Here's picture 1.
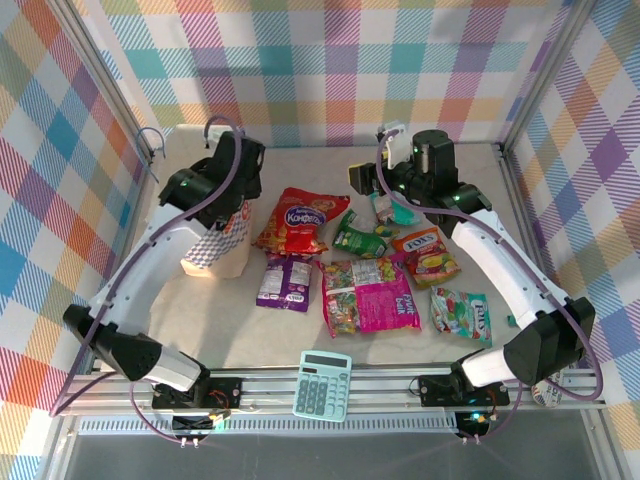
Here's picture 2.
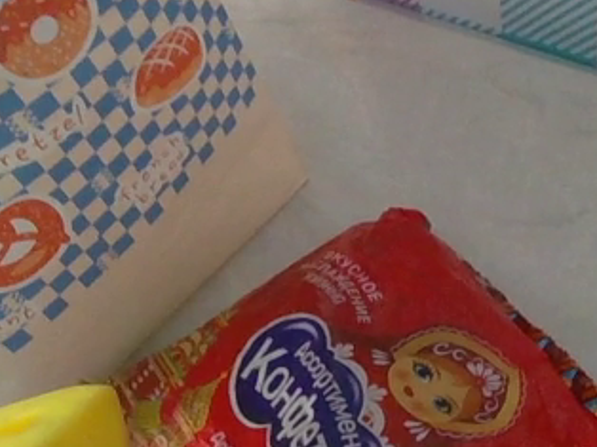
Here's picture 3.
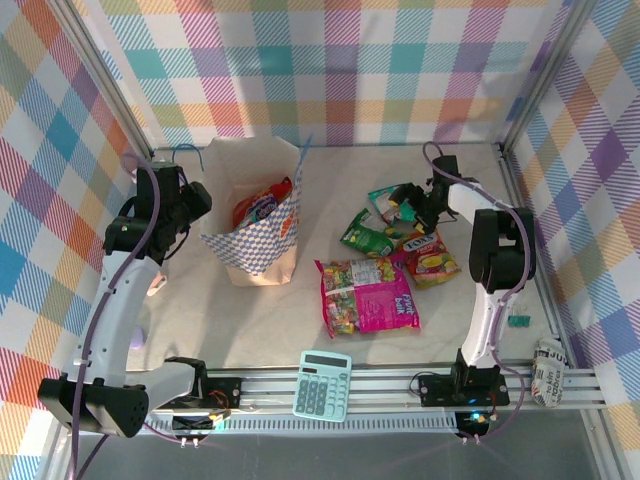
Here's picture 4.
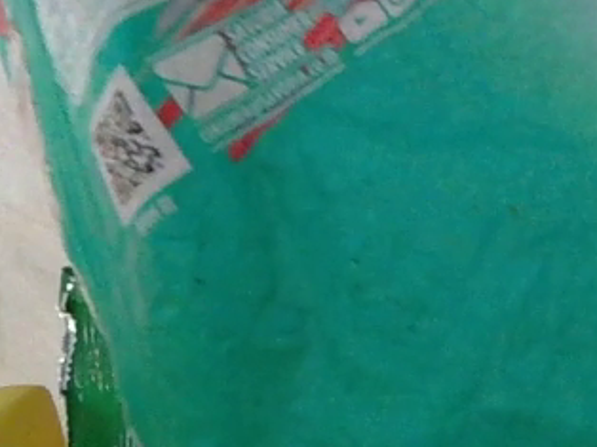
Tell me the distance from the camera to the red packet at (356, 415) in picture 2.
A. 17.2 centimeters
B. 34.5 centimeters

B. 34.5 centimeters

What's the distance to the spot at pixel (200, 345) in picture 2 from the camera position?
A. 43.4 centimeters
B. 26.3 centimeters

A. 43.4 centimeters

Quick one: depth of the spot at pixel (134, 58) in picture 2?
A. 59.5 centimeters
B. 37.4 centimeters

B. 37.4 centimeters

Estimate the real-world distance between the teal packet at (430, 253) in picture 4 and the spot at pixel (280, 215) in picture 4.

1.5 centimeters

